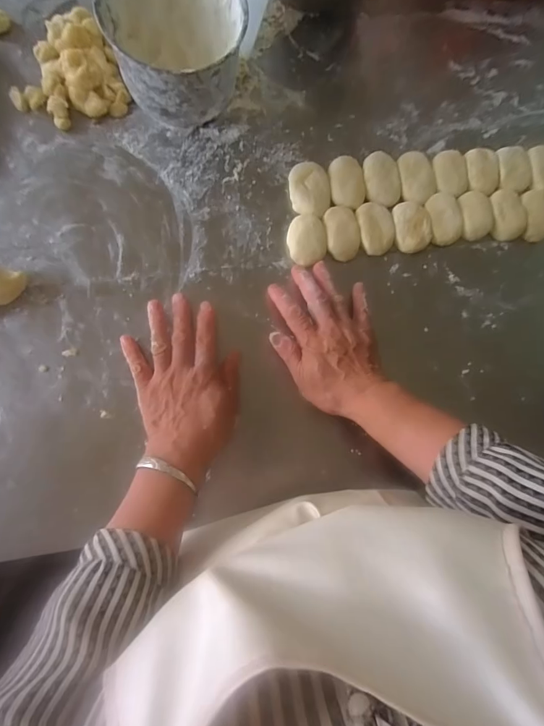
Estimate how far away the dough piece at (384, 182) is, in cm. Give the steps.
Edge pixels: (378, 151), (387, 208)
Physical size ≈ 7.2 cm
Size in pixels = √((387 − 378)² + (208 − 151)²) = 58 px
Focal length ≈ 390 px
Depth = focal length × physical size ÷ size in pixels = 390 × 7.2 ÷ 58 = 48.4 cm
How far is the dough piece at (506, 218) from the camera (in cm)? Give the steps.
Edge pixels: (508, 189), (508, 241)
Physical size ≈ 6.5 cm
Size in pixels = 241 − 189 = 52 px
Depth = focal length × physical size ÷ size in pixels = 390 × 6.5 ÷ 52 = 48.8 cm
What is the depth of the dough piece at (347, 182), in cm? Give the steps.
Edge pixels: (344, 155), (351, 209)
Physical size ≈ 6.7 cm
Size in pixels = √((351 − 344)² + (209 − 155)²) = 54 px
Depth = focal length × physical size ÷ size in pixels = 390 × 6.7 ÷ 54 = 48.4 cm
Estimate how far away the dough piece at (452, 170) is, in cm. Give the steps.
Edge pixels: (455, 150), (455, 197)
Physical size ≈ 6.0 cm
Size in pixels = 197 − 150 = 47 px
Depth = focal length × physical size ÷ size in pixels = 390 × 6.0 ÷ 47 = 49.8 cm
